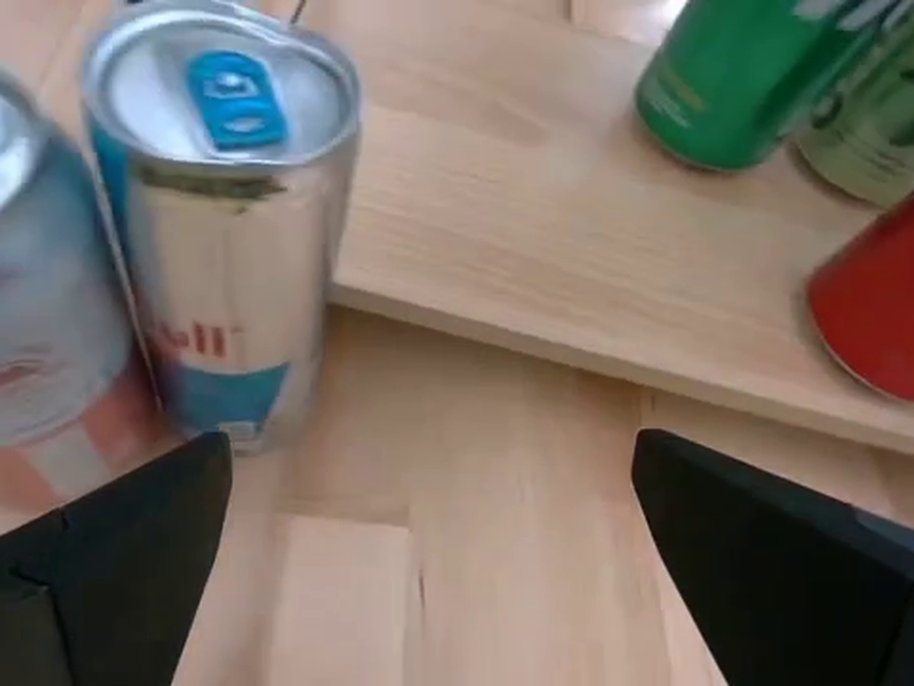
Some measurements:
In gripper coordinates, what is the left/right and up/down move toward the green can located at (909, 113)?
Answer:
It's 19.7 cm to the right and 5.7 cm up.
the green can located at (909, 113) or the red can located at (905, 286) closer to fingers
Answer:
My pick is the red can.
